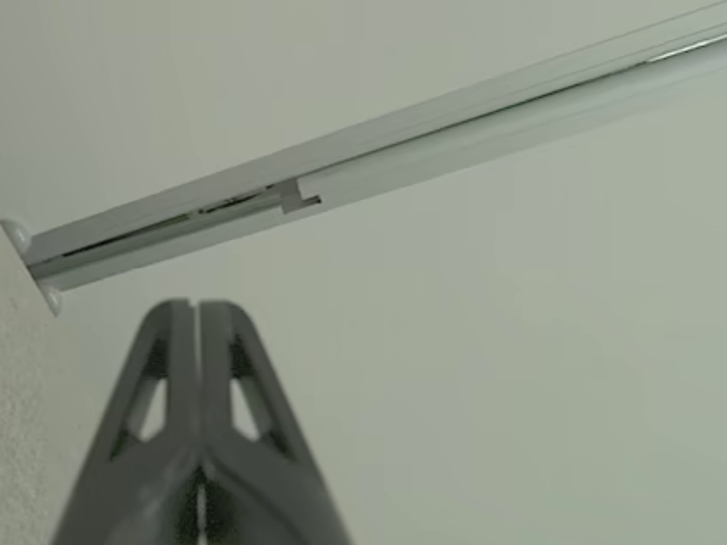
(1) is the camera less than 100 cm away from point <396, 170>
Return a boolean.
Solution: True
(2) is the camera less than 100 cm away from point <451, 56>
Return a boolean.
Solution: True
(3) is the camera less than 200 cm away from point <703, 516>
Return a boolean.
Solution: True
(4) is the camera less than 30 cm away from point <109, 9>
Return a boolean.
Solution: False
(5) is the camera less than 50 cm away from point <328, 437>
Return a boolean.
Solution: False
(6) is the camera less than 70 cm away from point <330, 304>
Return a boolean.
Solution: False
